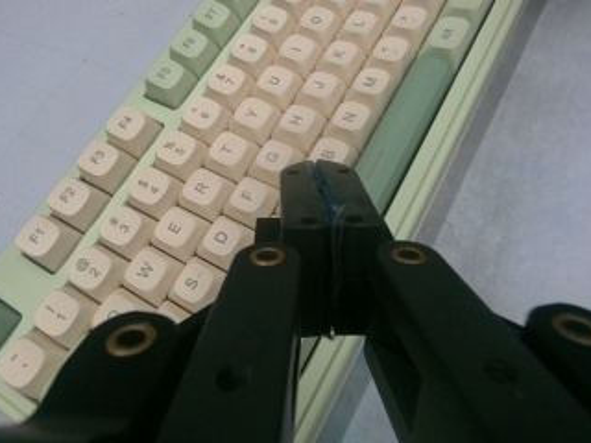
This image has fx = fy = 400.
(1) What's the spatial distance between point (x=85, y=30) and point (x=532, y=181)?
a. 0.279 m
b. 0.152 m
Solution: a
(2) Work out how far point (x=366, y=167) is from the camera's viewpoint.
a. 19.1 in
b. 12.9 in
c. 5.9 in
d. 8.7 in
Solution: c
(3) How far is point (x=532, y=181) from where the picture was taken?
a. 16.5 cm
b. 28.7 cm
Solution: a
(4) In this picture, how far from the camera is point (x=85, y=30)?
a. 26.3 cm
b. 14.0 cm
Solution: a
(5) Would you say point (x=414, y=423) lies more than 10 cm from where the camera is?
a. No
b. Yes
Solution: a
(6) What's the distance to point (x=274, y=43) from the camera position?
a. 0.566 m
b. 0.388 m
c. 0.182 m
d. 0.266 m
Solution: c
